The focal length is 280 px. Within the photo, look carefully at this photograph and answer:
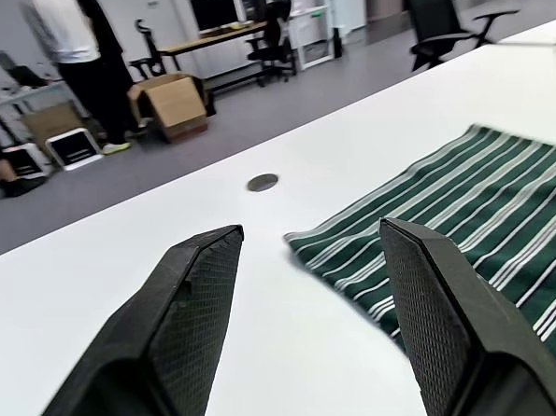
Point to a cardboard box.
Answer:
(174, 104)

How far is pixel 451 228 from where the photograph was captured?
0.948ft

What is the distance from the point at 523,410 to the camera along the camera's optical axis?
0.143 ft

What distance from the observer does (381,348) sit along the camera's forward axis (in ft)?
0.70

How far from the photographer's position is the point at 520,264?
0.23m

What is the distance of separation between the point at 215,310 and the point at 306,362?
17.6 cm

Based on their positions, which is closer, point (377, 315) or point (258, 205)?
point (377, 315)

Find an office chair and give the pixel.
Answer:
(441, 17)

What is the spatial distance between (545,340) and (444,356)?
0.20 metres

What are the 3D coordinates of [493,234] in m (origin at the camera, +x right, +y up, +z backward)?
(0.212, -0.026, -0.268)

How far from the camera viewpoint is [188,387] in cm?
6.1

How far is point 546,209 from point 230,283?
342 mm

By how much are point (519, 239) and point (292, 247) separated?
0.22m

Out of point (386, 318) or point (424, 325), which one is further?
point (386, 318)

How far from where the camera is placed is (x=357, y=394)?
0.20m

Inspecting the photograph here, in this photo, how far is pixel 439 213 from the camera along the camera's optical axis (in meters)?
0.31

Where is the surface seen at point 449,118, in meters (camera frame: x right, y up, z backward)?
(0.303, 0.157, -0.493)

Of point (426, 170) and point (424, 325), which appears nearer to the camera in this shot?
point (424, 325)

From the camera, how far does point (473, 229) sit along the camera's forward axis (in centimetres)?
28.0
